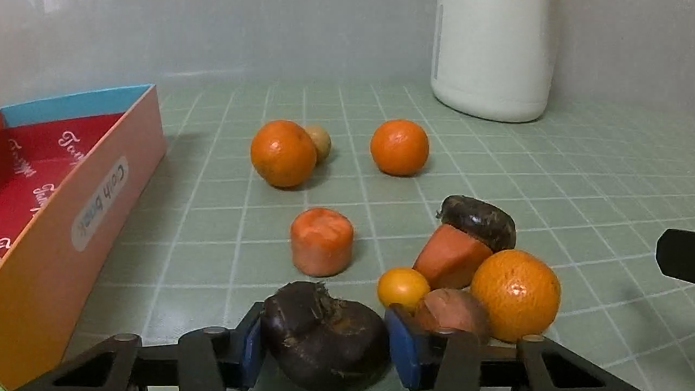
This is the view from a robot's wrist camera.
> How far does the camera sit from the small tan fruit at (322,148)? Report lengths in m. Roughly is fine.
~0.27 meters
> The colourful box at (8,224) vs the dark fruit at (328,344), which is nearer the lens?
the dark fruit
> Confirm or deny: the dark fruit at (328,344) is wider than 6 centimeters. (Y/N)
N
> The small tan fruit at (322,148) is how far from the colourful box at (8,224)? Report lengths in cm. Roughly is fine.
~23 centimeters
